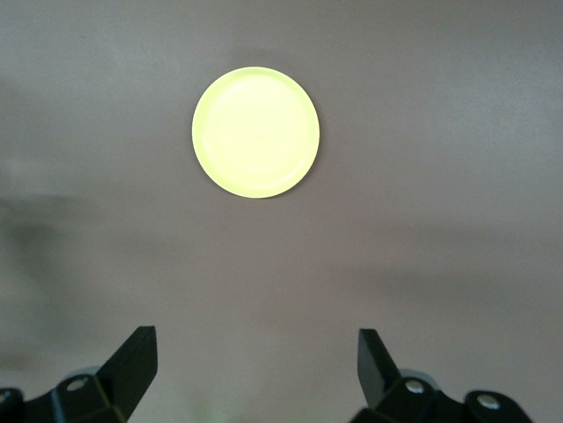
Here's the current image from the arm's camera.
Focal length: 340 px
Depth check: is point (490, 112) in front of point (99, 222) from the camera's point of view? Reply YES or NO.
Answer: YES
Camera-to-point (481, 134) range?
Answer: ~489 millimeters
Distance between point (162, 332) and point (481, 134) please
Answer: ~597 millimeters
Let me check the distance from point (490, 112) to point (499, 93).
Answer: ~27 millimeters
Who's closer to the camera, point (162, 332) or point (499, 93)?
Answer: point (499, 93)
